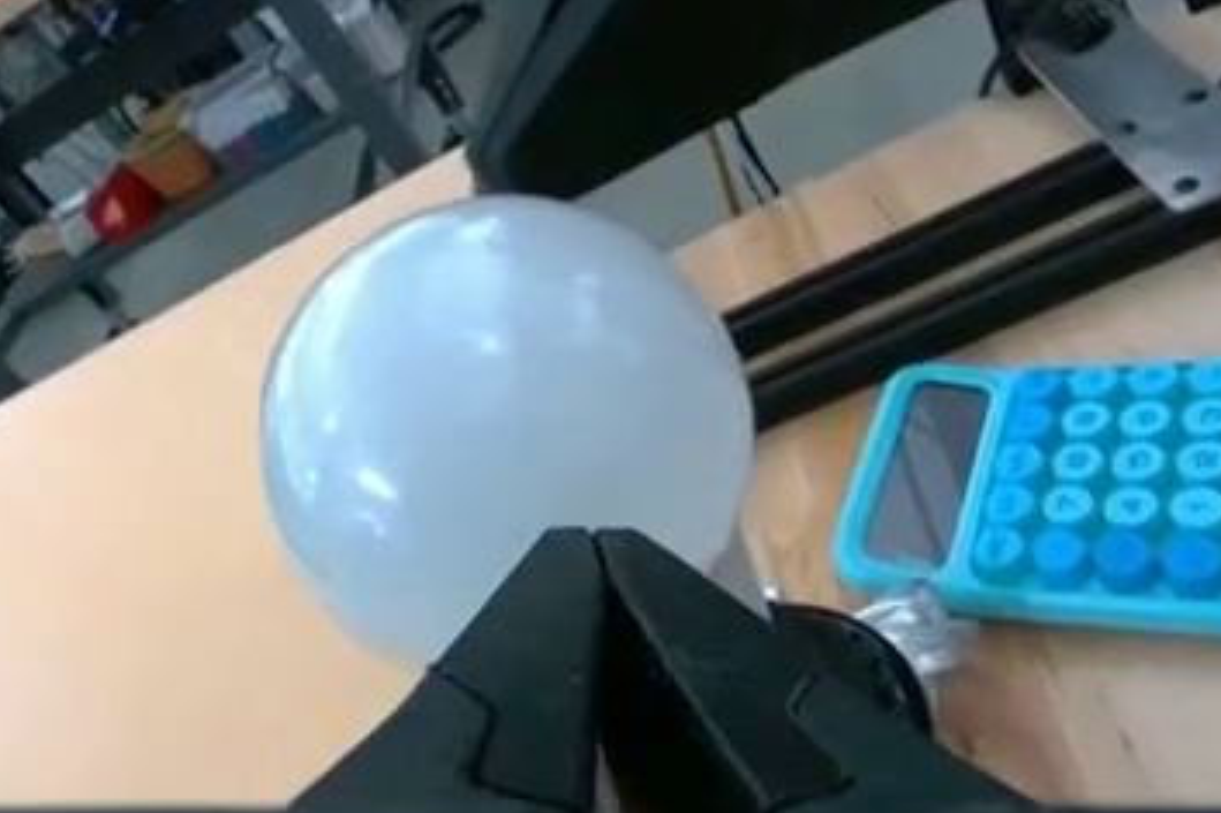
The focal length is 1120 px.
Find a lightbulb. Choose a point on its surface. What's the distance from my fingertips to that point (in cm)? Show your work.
Where the fingertips would meet: at (595, 577), depth ≈ 11.0 cm
Lightbulb: at (506, 392), depth ≈ 11.8 cm
Forward = object depth - fingertip depth = 11.8 - 11.0 = 0.8 cm
Right of the fingertips ≈ -0.8 cm
Down from the fingertips ≈ -1.8 cm
Straight-line distance = sqrt(forward^2 + right^2 + down^2) = sqrt(0.8^2 + (-0.8)^2 + (-1.8)^2) = 2.1 cm
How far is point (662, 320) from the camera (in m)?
0.124
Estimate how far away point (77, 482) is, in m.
0.883
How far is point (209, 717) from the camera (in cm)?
58.9
